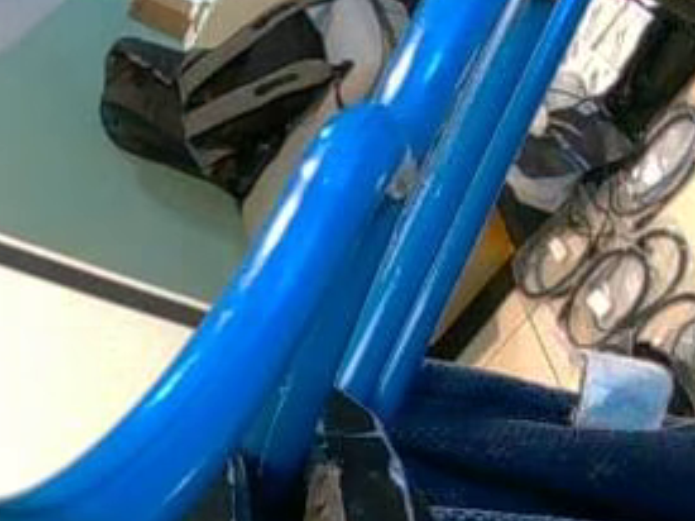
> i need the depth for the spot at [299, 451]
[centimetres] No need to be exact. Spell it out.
nine centimetres
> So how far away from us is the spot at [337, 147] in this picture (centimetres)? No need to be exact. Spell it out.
eight centimetres
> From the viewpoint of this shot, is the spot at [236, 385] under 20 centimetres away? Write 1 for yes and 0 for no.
1
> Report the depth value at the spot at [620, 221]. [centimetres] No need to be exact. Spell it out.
one hundred forty-one centimetres
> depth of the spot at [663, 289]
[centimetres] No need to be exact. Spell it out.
one hundred thirty-one centimetres
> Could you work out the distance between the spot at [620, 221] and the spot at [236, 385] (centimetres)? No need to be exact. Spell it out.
one hundred thirty-nine centimetres
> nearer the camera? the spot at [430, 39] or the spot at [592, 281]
the spot at [430, 39]
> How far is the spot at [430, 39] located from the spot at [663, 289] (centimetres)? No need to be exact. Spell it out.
one hundred twenty-seven centimetres
